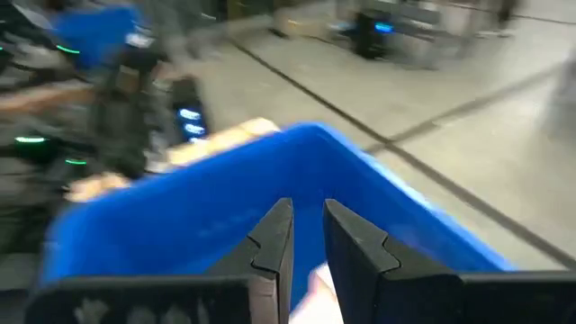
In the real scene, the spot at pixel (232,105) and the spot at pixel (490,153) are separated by 2.24 meters, point to point.
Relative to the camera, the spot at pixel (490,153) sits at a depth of 2.02 meters.
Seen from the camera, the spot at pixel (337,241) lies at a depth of 0.09 meters.
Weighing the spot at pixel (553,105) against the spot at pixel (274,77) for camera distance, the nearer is the spot at pixel (553,105).
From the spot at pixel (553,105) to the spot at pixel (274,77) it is 2.61 meters.
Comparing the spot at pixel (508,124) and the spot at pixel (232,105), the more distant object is the spot at pixel (232,105).
